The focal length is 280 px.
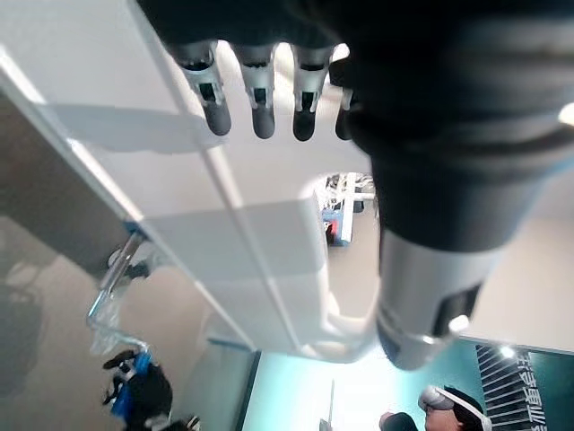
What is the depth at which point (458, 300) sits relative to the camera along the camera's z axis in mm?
81

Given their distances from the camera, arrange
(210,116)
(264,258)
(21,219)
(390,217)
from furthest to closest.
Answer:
(21,219) → (264,258) → (210,116) → (390,217)

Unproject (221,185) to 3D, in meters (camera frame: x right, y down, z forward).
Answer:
(-0.065, -0.039, 0.249)

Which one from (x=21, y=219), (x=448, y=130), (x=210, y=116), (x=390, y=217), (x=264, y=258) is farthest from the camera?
(x=21, y=219)

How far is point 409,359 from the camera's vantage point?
107mm

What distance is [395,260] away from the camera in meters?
0.082

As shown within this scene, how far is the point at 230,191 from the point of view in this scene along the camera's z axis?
0.253 m

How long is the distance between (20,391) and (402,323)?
3.077 ft

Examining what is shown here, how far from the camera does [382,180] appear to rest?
6.8 centimetres

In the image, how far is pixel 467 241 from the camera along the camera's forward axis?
2.61 inches

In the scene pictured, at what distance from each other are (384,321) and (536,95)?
0.080 meters

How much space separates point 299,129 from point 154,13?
105mm

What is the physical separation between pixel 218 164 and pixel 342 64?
16.4 centimetres

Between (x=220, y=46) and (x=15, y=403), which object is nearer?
(x=220, y=46)

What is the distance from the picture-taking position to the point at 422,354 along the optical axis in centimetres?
10.3

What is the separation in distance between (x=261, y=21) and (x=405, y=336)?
10.4 cm

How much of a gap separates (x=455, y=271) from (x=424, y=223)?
0.018 metres

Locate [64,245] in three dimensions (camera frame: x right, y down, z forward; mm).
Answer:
(-588, 41, 719)

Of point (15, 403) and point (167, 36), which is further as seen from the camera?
point (15, 403)

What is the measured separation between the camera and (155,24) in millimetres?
76

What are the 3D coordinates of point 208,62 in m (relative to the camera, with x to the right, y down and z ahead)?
(-0.034, -0.066, 0.111)

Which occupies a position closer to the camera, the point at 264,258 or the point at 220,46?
the point at 220,46

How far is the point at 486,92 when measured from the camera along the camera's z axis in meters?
0.046
